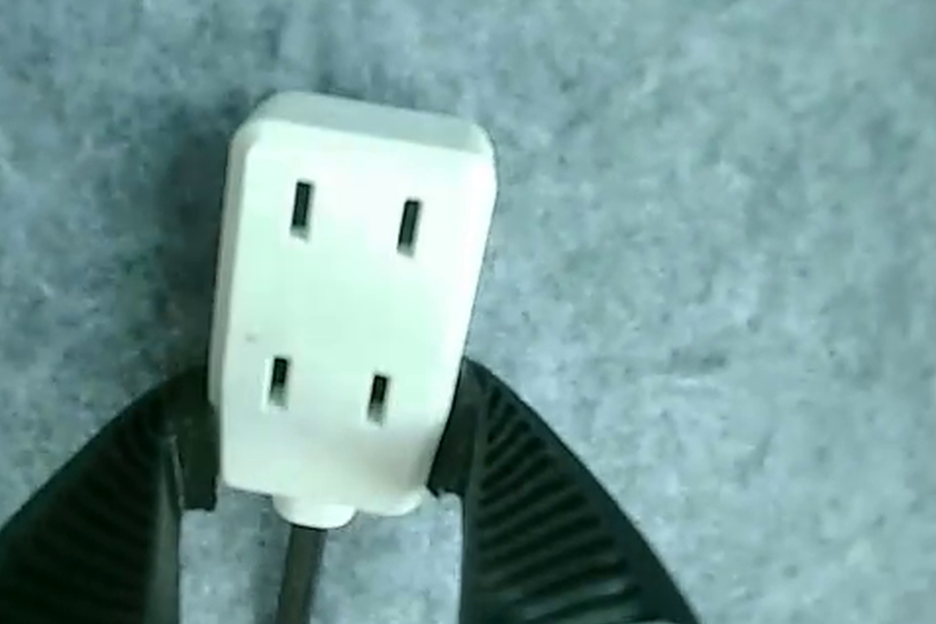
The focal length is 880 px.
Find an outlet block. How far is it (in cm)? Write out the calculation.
Pixel: (350, 279)
Opposite edges: (214, 292), (465, 335)
Apparent size = sqrt((465 - 214)^2 + (335 - 292)^2) = 255 px
Actual size: about 2.9 cm
Distance = focal length * actual size / apparent size = 880 * 2.9 / 255 = 10.0 cm
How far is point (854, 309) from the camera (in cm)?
13.3
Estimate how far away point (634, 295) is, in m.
0.127
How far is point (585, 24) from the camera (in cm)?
11.3
